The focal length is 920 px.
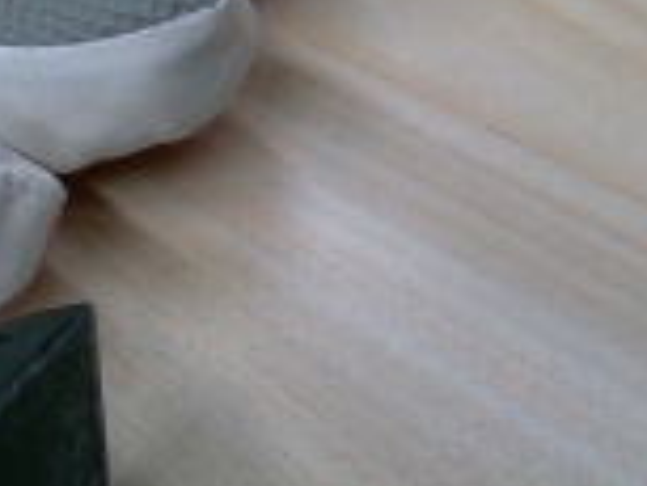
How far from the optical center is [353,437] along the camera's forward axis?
4.09 inches

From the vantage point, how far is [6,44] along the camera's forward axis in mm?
103

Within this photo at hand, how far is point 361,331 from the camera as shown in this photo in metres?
0.110

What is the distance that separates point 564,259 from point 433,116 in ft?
0.091

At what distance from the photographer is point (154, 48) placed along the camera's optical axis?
0.334ft

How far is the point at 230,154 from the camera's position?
0.125 meters

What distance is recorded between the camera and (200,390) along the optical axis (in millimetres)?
108

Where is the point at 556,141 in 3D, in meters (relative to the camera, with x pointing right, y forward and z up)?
(0.032, 0.123, 0.014)

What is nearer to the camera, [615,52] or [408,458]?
[408,458]

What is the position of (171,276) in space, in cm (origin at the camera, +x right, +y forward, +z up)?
(-1.9, 11.6, -0.4)

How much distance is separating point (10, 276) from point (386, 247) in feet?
0.145

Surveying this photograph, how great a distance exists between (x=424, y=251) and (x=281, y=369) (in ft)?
0.077

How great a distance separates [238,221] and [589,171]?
4.6cm

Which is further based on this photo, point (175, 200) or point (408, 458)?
point (175, 200)

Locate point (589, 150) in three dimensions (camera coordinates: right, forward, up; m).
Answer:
(0.036, 0.122, 0.012)

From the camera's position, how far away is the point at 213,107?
11.0 centimetres

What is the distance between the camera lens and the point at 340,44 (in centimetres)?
13.4

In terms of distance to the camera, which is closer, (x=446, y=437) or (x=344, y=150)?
(x=446, y=437)

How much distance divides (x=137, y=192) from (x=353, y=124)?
3.0 centimetres

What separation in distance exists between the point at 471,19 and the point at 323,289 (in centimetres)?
4.9

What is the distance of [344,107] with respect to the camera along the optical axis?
0.128 meters
